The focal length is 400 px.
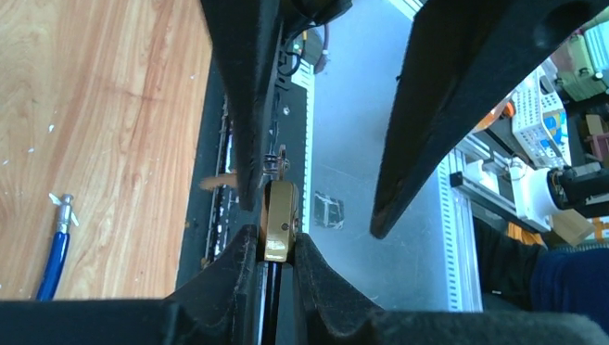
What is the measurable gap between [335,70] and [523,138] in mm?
827

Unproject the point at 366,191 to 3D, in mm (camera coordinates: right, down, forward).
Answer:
(93, 29, 616)

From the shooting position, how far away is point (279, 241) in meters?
0.12

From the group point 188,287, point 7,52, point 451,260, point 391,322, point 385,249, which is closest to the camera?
point 391,322

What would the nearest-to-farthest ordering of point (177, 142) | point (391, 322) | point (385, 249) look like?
point (391, 322)
point (177, 142)
point (385, 249)

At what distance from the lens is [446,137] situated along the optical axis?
99 mm

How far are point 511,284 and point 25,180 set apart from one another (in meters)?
1.02

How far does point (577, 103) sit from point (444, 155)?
15.179ft

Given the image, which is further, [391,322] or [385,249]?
[385,249]

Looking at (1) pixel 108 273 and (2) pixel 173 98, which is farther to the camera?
(2) pixel 173 98

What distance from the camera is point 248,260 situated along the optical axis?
0.11 meters

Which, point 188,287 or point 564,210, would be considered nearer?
point 188,287

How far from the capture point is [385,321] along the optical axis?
3.4 cm

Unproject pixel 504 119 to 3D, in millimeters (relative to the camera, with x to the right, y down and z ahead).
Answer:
(577, -153, 1201)

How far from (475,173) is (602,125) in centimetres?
499.7

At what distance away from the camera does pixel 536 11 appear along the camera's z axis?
0.248 feet

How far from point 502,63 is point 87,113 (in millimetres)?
362

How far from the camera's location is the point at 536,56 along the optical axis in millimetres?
83

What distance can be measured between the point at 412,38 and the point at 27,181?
320 millimetres

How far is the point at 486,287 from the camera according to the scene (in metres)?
1.00

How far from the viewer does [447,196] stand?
2.594ft

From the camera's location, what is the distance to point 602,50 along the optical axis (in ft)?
11.18

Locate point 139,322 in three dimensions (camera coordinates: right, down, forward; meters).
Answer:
(-0.014, 0.013, 0.032)
